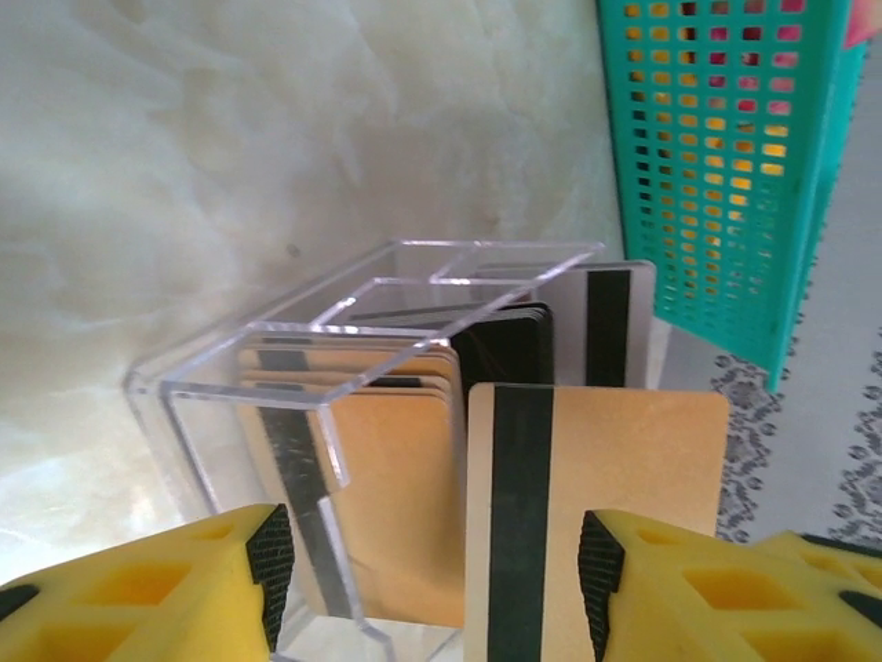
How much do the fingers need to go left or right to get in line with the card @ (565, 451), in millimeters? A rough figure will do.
right 28 mm

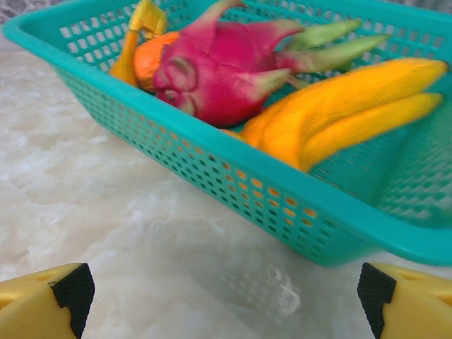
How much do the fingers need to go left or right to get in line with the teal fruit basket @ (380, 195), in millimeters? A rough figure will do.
right 128 mm

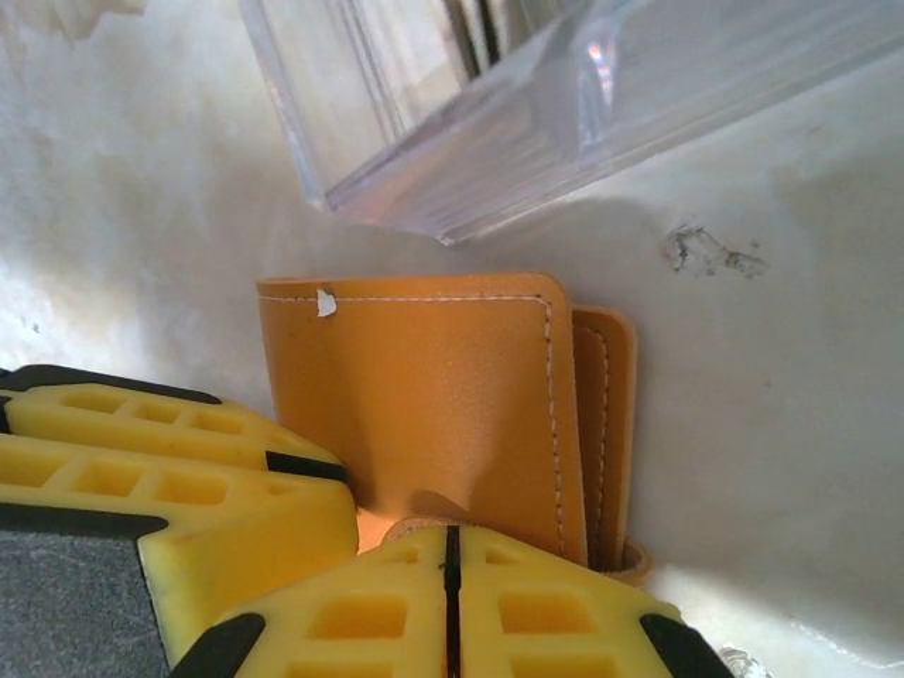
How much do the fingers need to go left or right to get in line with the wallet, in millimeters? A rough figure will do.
right 2 mm

